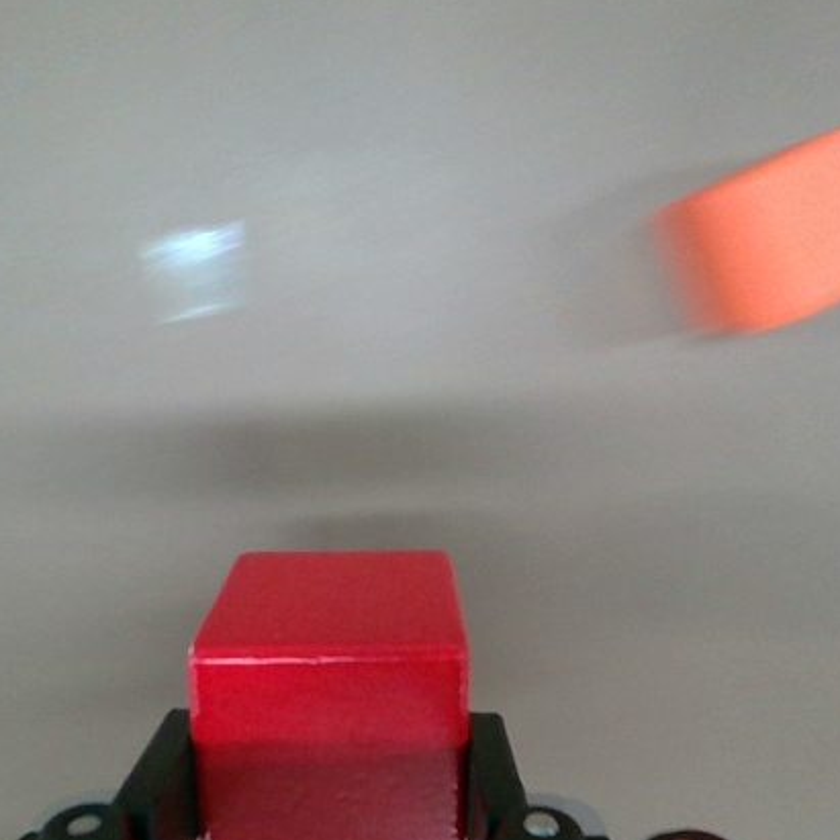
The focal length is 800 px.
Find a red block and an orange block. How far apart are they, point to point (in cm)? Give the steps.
Red block: at (328, 655), depth ~ 14.3 cm
Orange block: at (818, 221), depth ~ 25.1 cm
Offset in the image plane ~ 18.6 cm
Depth offset = 25.1 - 14.3 = 10.8 cm
Total distance = sqrt(offset in the image plane**2 + depth offset**2) = sqrt(18.6**2 + 10.8**2) = 21.5 cm
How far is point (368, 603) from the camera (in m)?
0.162
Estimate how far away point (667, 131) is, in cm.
29.0
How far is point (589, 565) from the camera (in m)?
0.315
